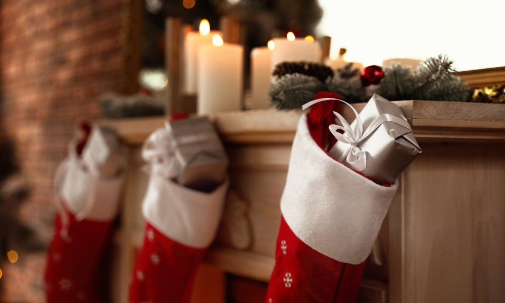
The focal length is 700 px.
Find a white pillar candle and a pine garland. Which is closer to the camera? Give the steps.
White pillar candle: at (220, 77), depth ≈ 145.6 cm
Pine garland: at (353, 89), depth ≈ 117.4 cm
Comparison: 117.4 < 145.6
Answer: pine garland
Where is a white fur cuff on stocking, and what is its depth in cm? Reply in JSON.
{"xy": [331, 202], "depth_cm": 102.8}
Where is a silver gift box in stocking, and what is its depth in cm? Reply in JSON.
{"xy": [379, 142], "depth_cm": 99.1}
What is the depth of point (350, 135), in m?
1.045
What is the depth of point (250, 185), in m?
1.393
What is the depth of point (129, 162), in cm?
179.3
